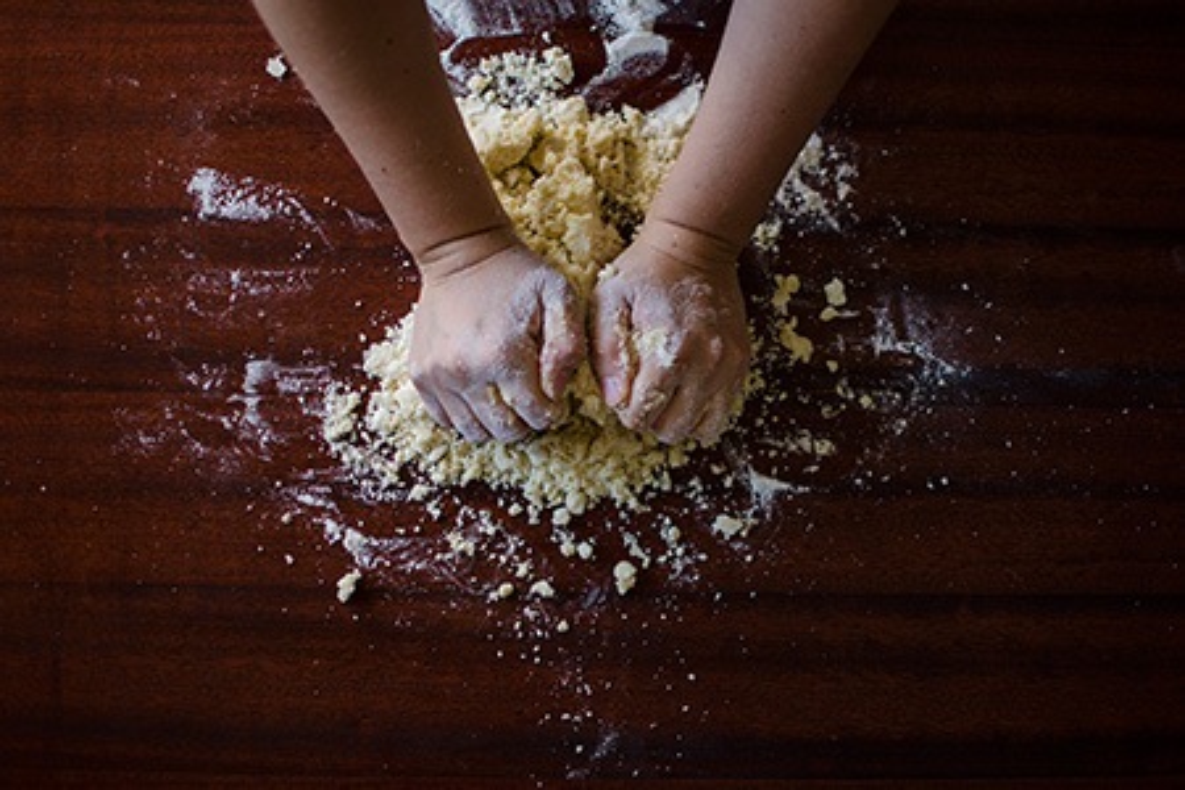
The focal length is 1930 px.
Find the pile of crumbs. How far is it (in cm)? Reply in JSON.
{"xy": [572, 233], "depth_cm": 94.0}
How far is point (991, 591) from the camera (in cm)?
95.0
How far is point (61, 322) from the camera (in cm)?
97.0
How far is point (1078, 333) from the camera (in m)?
0.988
